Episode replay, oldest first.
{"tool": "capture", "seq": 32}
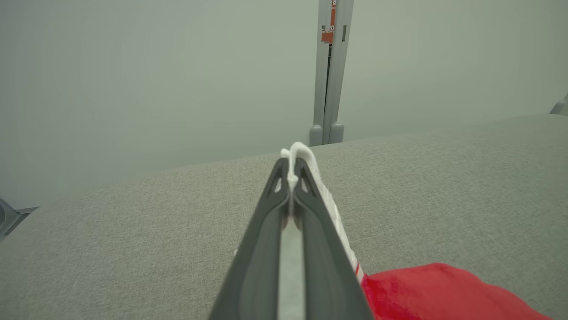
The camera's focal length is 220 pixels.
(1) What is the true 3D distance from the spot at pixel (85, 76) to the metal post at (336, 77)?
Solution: 23.4 in
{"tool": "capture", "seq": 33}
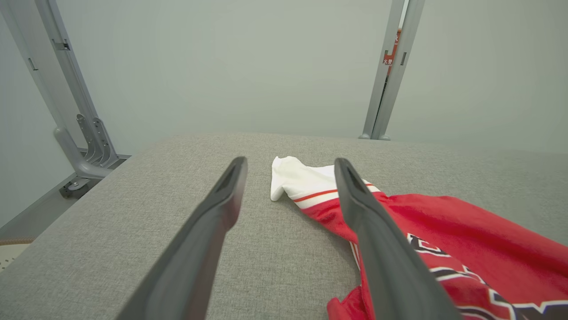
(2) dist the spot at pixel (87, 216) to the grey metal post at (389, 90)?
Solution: 29.0 in
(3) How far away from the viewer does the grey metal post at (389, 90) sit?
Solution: 25.7 in
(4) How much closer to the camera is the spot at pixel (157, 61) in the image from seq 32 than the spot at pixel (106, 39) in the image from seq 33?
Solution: 6.7 in
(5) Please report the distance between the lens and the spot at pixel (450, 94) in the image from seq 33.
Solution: 25.1 in
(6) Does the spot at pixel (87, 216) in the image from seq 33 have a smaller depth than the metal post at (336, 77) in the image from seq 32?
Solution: yes
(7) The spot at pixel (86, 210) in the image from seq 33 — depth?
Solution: 10.4 in
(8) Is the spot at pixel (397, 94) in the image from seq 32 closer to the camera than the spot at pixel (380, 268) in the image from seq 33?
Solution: no
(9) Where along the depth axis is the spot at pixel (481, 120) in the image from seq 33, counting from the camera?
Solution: 26.3 in
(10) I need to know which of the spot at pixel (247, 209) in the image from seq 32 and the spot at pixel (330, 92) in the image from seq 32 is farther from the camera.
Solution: the spot at pixel (330, 92) in the image from seq 32
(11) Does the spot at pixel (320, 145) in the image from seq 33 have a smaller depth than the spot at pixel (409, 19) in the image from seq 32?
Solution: yes
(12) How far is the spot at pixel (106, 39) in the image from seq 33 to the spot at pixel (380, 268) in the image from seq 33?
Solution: 35.5 in
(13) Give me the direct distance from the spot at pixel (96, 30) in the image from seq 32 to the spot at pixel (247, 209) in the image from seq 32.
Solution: 19.3 in
